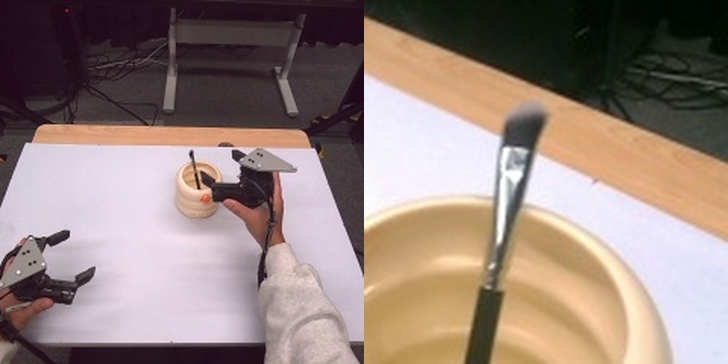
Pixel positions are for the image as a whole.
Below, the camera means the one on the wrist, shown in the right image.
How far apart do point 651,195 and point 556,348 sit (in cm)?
18.9

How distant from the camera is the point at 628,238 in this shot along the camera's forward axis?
13.06 inches

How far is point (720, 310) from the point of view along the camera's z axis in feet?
0.98

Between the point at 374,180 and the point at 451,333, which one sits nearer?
the point at 451,333

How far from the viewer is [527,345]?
22.6 cm

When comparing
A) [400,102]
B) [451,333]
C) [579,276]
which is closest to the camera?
[579,276]

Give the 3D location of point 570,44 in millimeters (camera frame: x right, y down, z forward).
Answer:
(60, -347, 1574)

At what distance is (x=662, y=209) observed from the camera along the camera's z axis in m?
0.38

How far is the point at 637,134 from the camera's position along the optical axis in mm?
448

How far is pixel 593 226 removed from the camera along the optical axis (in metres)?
0.34

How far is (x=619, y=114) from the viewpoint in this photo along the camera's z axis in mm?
1716

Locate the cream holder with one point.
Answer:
(460, 348)

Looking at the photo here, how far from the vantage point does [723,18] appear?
1964 millimetres

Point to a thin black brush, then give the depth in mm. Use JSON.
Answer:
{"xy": [492, 310], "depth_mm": 177}

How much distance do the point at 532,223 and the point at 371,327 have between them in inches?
2.36

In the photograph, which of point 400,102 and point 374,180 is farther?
point 400,102

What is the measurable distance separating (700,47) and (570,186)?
6.029ft

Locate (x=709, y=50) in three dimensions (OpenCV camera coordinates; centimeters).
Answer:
(52.4, -42.9, 206.1)

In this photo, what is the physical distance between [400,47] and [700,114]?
1.35 metres
